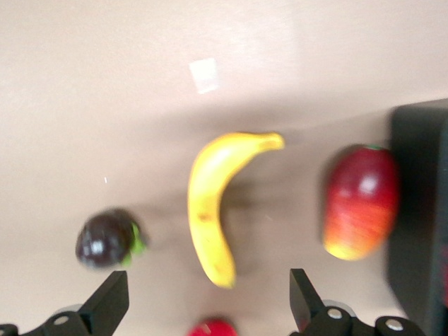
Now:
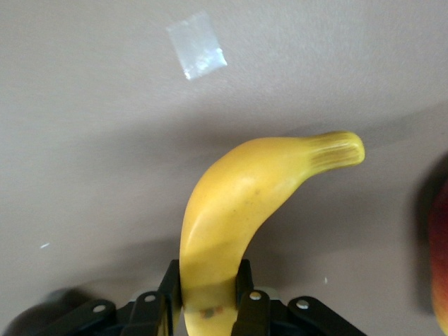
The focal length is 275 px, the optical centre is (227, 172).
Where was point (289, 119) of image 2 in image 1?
[253, 120]
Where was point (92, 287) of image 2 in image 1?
[131, 207]
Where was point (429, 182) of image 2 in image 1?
[330, 165]
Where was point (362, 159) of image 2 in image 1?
[284, 147]
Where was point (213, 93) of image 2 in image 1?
[212, 102]
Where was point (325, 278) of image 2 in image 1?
[267, 215]
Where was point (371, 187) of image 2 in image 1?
[297, 164]
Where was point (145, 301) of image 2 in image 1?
on the gripper
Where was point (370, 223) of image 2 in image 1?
[295, 185]
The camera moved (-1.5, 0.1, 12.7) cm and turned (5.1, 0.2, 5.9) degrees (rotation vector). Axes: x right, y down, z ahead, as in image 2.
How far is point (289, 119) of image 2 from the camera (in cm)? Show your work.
Match in image 1: (253, 120)
Lens distortion: small
With the camera's turn undone = (253, 120) rotated by (-5.1, -0.2, -5.9) degrees = (248, 143)
Disparity in x = 248 - 289 = -41 px
Pixels from centre = 248 - 227 = 21 px
Depth = (focal length · move right - pixels from centre · move ahead) / disparity = (275 · (-1.5) - 21 · 12.7) / (-41) = (-412.5 - 266.7) / (-41) = -679.2 / (-41) = 16.6 cm
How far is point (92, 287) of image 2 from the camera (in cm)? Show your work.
Match in image 1: (131, 207)
Lens distortion: small
With the camera's turn undone = (131, 207) rotated by (-5.1, -0.2, -5.9) degrees = (134, 242)
Disparity in y = 242 - 287 = -45 px
Pixels from centre = 242 - 172 = 70 px
Depth = (focal length · move down - pixels from centre · move ahead) / disparity = (275 · 0.1 - 70 · 12.7) / (-45) = (27.5 - 889) / (-45) = -861.5 / (-45) = 19.1 cm
